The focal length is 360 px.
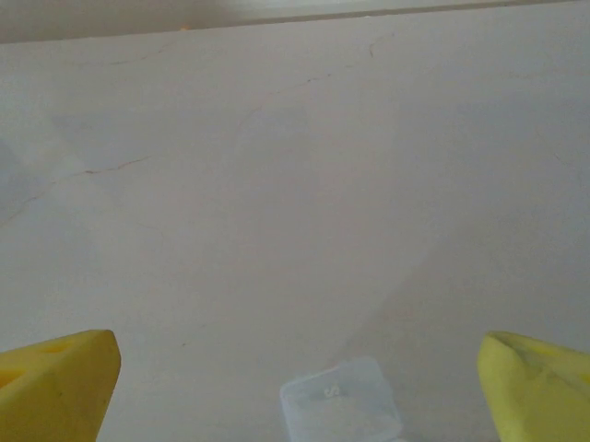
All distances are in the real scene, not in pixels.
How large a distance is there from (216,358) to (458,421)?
0.10 metres

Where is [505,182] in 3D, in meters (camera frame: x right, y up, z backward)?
(0.127, 0.023, -0.214)

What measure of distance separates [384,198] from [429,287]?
0.204 ft

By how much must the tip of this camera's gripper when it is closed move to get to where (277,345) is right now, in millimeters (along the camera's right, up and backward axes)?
(-9, -24, -74)

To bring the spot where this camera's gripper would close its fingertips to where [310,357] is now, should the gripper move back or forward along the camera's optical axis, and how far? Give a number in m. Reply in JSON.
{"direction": "forward", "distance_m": 0.069}

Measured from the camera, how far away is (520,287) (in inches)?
6.78

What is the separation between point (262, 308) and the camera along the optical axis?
0.592ft

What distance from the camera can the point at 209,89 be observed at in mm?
315

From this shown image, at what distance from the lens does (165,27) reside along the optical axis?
41.5cm

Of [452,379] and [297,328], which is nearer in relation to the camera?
[452,379]

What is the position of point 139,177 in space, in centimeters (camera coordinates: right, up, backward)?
(-10.8, 3.1, -25.4)

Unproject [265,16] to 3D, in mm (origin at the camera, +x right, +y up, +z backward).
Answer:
(-31, 226, -396)

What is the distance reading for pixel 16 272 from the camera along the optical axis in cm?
21.3

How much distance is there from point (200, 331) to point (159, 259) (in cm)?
5.4

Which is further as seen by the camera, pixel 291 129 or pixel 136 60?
pixel 136 60

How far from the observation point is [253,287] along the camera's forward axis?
0.619 feet

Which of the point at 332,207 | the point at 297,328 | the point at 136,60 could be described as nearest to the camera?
the point at 297,328

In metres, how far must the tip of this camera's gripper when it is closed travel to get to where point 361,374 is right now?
0.07

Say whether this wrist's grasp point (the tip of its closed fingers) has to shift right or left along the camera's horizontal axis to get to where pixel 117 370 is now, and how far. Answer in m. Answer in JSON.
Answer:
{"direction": "left", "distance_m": 0.048}

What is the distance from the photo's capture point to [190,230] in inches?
8.59

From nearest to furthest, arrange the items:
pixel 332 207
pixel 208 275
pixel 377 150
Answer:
pixel 208 275
pixel 332 207
pixel 377 150

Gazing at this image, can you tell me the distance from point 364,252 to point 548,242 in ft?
0.31

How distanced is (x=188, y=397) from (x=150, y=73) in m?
0.30

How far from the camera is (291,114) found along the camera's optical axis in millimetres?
279

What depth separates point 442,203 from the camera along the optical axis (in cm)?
21.0

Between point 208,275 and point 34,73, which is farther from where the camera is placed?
point 34,73

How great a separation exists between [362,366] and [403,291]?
4.3 cm
